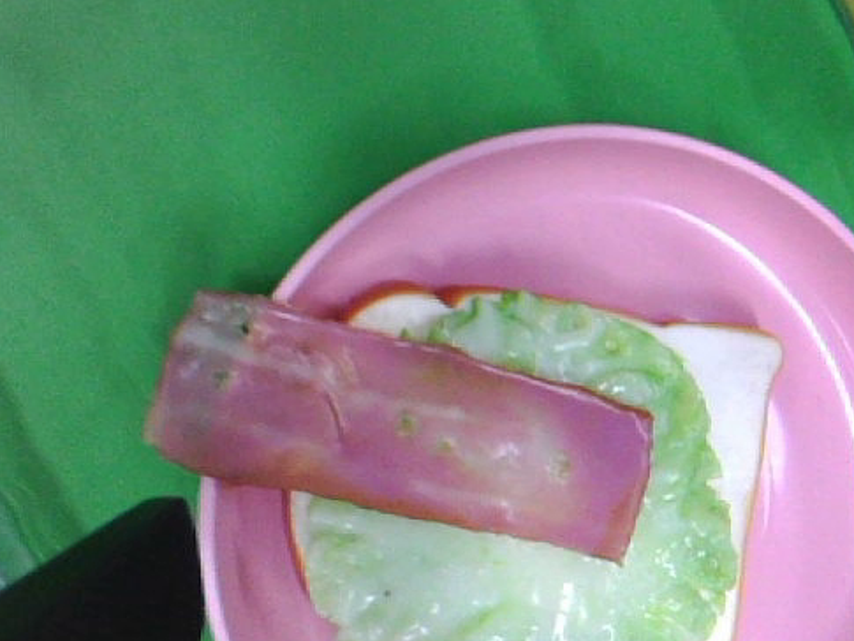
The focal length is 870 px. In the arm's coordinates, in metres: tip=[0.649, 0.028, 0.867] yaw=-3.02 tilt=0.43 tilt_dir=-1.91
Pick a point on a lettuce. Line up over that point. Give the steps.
Lettuce: at (536, 618)
Where the gripper would land: (442, 457)
Error right in the picture ≈ 0.027 m
Error up in the picture ≈ -0.045 m
Picture right, in the arm's axes = (cos(yaw), sin(yaw)) = (cos(-3.02), sin(-3.02)) = (-0.993, -0.121)
Picture up, in the arm's axes = (-sin(yaw), cos(yaw)) = (0.121, -0.993)
Move = error right · picture right + error up · picture up = 0.027 · (-0.993, -0.121) + (-0.045) · (0.121, -0.993) = (-0.032, 0.041) m
Goal = tip + move = (0.649, 0.028) + (-0.032, 0.041) = (0.617, 0.069) m
Distance to move = √((-0.032)² + 0.041²) = 0.052 m
Lined up already (within 0.02 m)? 0.052 ≥ 0.02, so no
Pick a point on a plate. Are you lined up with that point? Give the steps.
Plate: at (835, 312)
Where the gripper would land: (442, 457)
Error right in the picture ≈ 0.119 m
Error up in the picture ≈ 0.040 m
Picture right, in the arm's axes = (cos(yaw), sin(yaw)) = (cos(-3.02), sin(-3.02)) = (-0.993, -0.121)
Picture up, in the arm's axes = (-sin(yaw), cos(yaw)) = (0.121, -0.993)
Move = error right · picture right + error up · picture up = 0.119 · (-0.993, -0.121) + 0.040 · (0.121, -0.993) = (-0.113, -0.054) m
Goal = tip + move = (0.649, 0.028) + (-0.113, -0.054) = (0.536, -0.026) m
Distance to move = √((-0.113)² + (-0.054)²) = 0.125 m
Lined up (within 0.02 m)? 0.125 ≥ 0.02, so no
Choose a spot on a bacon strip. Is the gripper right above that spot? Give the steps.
Bacon strip: at (404, 427)
Where the gripper would land: (442, 457)
Error right in the picture ≈ -0.010 m
Error up in the picture ≈ 0.007 m
Picture right, in the arm's axes = (cos(yaw), sin(yaw)) = (cos(-3.02), sin(-3.02)) = (-0.993, -0.121)
Picture up, in the arm's axes = (-sin(yaw), cos(yaw)) = (0.121, -0.993)
Move = error right · picture right + error up · picture up = -0.010 · (-0.993, -0.121) + 0.007 · (0.121, -0.993) = (0.011, -0.006) m
Goal = tip + move = (0.649, 0.028) + (0.011, -0.006) = (0.660, 0.022) m
Distance to move = √(0.011² + (-0.006)²) = 0.013 m
Lined up (within 0.02 m)? 0.013 < 0.02, so yes
